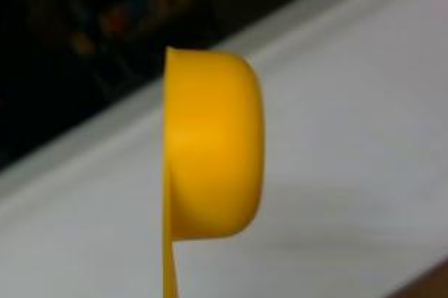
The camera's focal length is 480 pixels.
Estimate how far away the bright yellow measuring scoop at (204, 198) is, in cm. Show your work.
Real size: about 2.3 cm
Edges: (163, 198), (258, 200)
Apparent size = sqrt((258 - 163)^2 + (200 - 198)^2) = 95 px
Distance from the camera = focal length * real size / apparent size = 480 * 2.3 / 95 = 11.6 cm
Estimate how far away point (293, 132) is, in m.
0.472
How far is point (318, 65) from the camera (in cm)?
45.2
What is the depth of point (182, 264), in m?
0.493
